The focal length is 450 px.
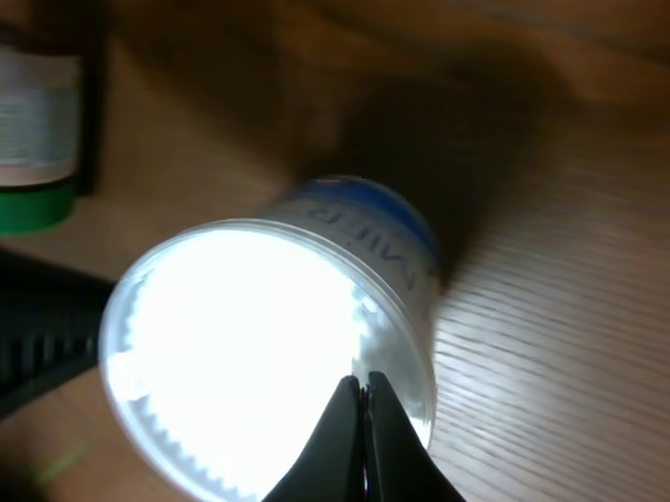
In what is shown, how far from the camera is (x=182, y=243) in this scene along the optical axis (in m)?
0.102

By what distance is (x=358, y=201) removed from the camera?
0.452 feet

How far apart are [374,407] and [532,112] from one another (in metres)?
0.109

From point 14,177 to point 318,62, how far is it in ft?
0.466

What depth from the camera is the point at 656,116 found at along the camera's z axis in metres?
0.123

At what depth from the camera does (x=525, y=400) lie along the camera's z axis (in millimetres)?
164

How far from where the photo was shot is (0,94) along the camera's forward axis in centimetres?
18.3

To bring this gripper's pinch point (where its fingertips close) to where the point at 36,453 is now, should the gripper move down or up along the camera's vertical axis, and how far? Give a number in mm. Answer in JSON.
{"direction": "down", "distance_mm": 125}

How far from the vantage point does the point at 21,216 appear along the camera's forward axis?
0.692 feet

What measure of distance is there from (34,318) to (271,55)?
0.398 ft

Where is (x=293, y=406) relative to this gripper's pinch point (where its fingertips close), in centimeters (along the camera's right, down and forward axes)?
(-1.4, 0.1, 0.9)

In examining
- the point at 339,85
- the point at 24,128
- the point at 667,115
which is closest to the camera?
the point at 667,115

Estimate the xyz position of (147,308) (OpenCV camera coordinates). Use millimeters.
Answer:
(-44, 14, 109)

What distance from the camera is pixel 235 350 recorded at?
10.6 cm

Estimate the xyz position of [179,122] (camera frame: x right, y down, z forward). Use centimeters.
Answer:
(-7.0, -5.8, 20.6)

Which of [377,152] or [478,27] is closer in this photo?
[478,27]

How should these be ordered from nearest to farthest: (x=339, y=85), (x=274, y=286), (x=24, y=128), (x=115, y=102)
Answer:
(x=274, y=286), (x=339, y=85), (x=24, y=128), (x=115, y=102)

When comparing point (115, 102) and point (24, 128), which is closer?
point (24, 128)

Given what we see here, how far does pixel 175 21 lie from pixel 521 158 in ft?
0.500

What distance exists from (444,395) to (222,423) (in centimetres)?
10.0

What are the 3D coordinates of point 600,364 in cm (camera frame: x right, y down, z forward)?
(9.0, 3.9, 14.8)

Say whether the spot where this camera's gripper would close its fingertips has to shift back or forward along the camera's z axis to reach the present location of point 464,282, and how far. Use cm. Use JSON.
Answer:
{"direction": "forward", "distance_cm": 6.9}

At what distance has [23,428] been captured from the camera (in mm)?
365

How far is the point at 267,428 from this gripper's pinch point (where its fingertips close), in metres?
0.026

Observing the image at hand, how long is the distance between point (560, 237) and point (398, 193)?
5.7 cm

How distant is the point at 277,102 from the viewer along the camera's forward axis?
180 millimetres

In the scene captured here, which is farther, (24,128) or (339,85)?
(24,128)
